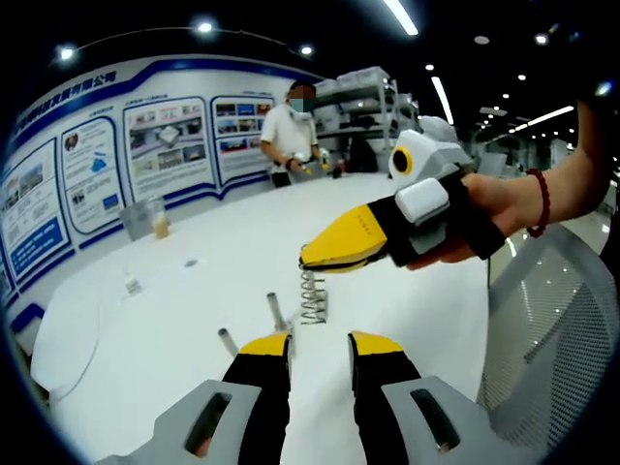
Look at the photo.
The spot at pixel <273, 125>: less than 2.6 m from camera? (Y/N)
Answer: Y
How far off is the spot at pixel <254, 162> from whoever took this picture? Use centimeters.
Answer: 242.8 cm, roughly.
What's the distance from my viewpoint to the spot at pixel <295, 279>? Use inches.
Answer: Close to 14.4 in.
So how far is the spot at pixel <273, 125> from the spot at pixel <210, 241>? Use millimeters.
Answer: Around 1186 mm, point to point.
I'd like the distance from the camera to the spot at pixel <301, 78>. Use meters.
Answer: 2.609 m, roughly.
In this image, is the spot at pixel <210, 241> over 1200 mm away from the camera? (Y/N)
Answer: N
